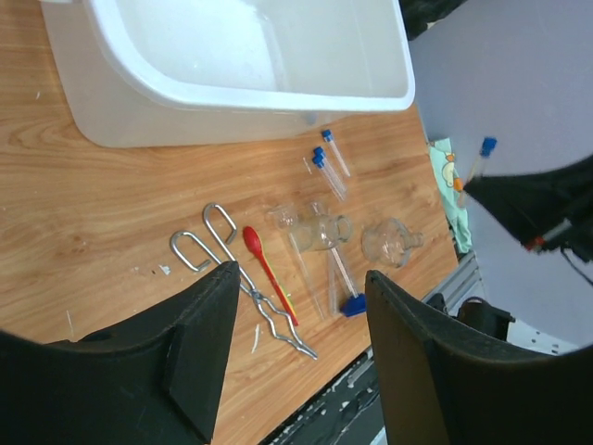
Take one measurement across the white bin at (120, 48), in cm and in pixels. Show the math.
Real span ≈ 34.7 cm
Edges: (59, 73), (412, 73)
Span in the image = 412 - 59 = 353 px
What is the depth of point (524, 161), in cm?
74.7
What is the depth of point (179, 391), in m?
0.08
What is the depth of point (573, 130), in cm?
67.5
